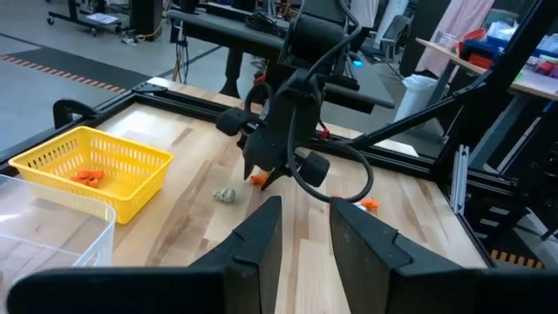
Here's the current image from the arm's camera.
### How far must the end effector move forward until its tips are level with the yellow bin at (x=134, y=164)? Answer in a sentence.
To be level with the yellow bin at (x=134, y=164), the gripper must still advance 0.299 m.

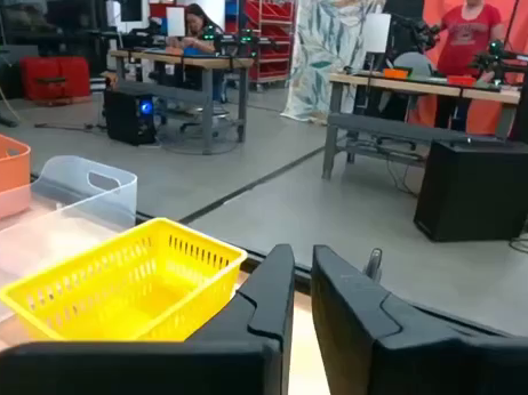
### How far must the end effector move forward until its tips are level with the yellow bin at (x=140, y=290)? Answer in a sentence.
To be level with the yellow bin at (x=140, y=290), the gripper must still advance 0.190 m.

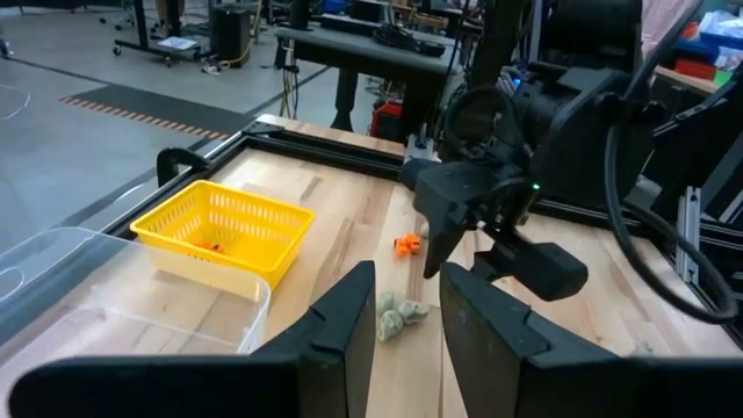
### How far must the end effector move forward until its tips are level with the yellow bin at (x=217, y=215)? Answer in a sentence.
To be level with the yellow bin at (x=217, y=215), the gripper must still advance 0.332 m.

